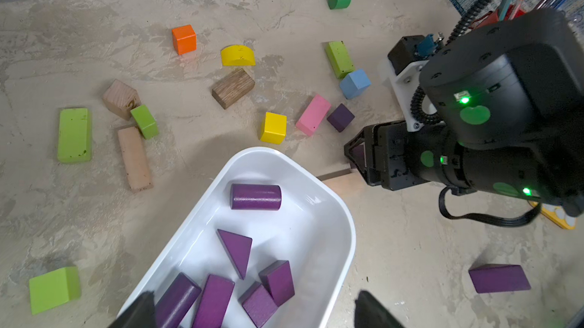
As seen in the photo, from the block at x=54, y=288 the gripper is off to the right.
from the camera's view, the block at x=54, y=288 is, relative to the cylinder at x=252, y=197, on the left.
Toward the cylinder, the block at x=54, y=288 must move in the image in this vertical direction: up.
